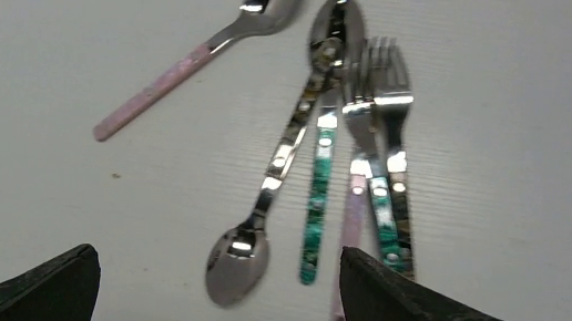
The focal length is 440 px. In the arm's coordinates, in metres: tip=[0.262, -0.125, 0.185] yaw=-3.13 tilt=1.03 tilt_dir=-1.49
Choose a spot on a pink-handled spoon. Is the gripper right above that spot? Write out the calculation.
Pink-handled spoon: at (269, 4)
Where the gripper would land: (255, 264)
Error right in the image ≈ 0.013 m
Error up in the image ≈ 0.190 m
Image right, in the arm's axes = (cos(yaw), sin(yaw)) = (cos(-3.13), sin(-3.13)) = (-1.000, -0.012)
Image up, in the arm's axes = (-sin(yaw), cos(yaw)) = (0.012, -1.000)
Move = error right × image right + error up × image up = 0.013 × (-1.000, -0.012) + 0.190 × (0.012, -1.000) = (-0.011, -0.190) m
New position = tip + move = (0.262, -0.125) + (-0.011, -0.190) = (0.251, -0.315) m
Distance to move = √((-0.011)² + (-0.190)²) = 0.190 m
Lined up (within 0.02 m)? 0.190 ≥ 0.02, so no
